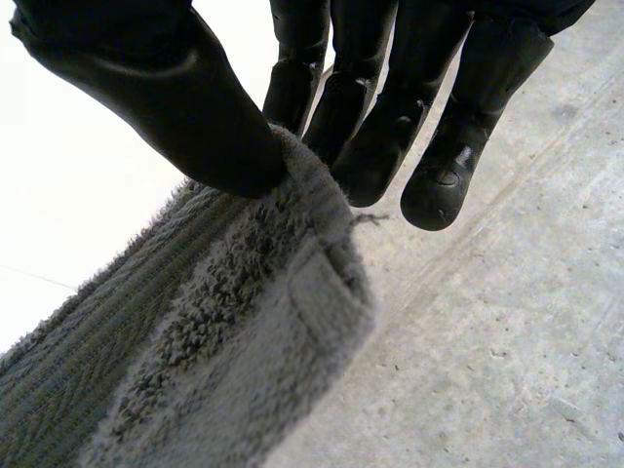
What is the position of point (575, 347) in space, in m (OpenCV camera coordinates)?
(0.442, 0.193, 0.629)

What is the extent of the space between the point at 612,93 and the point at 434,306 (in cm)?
57.7

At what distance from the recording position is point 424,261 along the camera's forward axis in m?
0.757

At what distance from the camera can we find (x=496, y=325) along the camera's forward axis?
2.223 feet

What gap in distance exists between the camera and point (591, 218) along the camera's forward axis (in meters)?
0.699

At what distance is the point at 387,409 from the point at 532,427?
0.228 metres

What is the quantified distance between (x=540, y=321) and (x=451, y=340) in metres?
0.153

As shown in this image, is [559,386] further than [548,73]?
No

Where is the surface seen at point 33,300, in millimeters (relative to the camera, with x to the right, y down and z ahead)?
(-552, 141, 764)

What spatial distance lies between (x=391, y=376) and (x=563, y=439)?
271 millimetres

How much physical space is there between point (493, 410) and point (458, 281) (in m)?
0.225

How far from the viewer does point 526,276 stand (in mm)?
694

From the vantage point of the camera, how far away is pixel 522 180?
30.08 inches

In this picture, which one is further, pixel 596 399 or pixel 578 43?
pixel 578 43

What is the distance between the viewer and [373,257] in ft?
2.594

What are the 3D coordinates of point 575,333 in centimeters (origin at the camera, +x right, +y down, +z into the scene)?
(44.7, 17.3, 63.7)

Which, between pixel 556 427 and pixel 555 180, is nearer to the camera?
pixel 556 427

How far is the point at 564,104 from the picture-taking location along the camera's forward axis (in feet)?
2.626

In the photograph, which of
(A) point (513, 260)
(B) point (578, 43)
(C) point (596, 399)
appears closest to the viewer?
(C) point (596, 399)

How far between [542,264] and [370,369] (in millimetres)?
366

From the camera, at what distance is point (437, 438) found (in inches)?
24.98

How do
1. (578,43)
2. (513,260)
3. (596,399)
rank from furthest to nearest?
(578,43)
(513,260)
(596,399)

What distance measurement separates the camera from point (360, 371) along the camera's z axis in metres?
0.712
